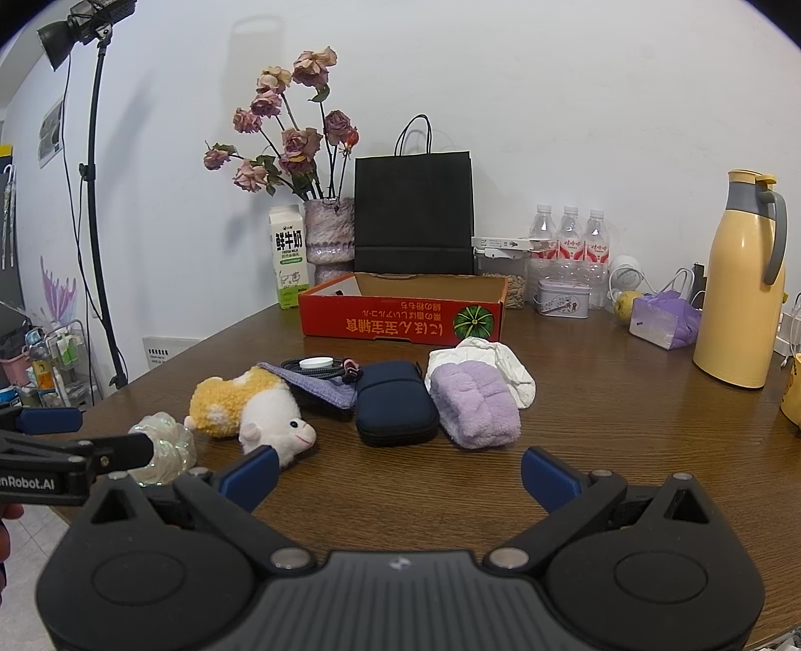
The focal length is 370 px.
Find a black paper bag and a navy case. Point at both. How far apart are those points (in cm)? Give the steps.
Black paper bag: pixel (413, 209), depth: about 72.1 cm
Navy case: pixel (396, 412), depth: about 32.4 cm
Offset across the image: about 35.8 cm
Depth offset = 72.1 - 32.4 = 39.7 cm
Distance = sqrt(offset across the image^2 + depth offset^2) = sqrt(35.8^2 + 39.7^2) = 53.5 cm
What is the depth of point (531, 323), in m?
0.652
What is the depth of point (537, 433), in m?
0.329
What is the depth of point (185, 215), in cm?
97.8
